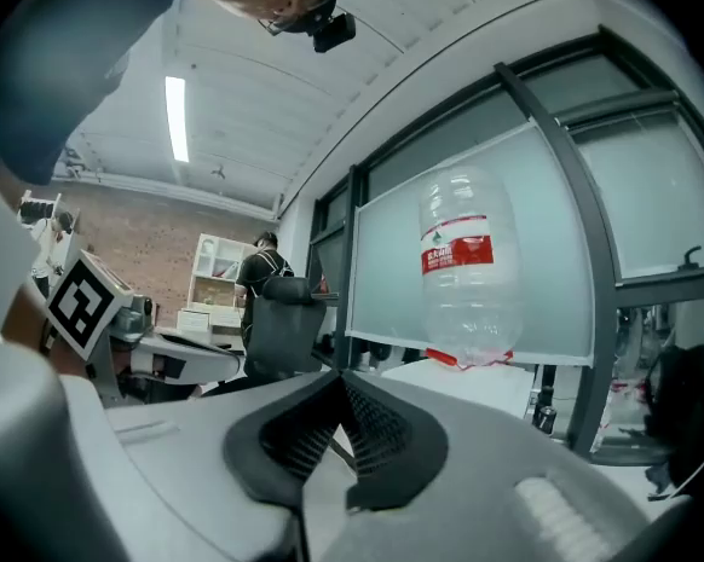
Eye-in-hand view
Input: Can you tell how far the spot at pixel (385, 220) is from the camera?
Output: 4.8 feet.
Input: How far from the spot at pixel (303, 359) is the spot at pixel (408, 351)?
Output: 2.3 feet.
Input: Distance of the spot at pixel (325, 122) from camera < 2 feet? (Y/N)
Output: N.
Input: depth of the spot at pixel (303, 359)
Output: 3.3 feet.
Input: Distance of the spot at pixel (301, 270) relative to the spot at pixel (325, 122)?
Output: 5.7 feet.
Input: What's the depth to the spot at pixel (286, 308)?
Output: 3.7 feet.
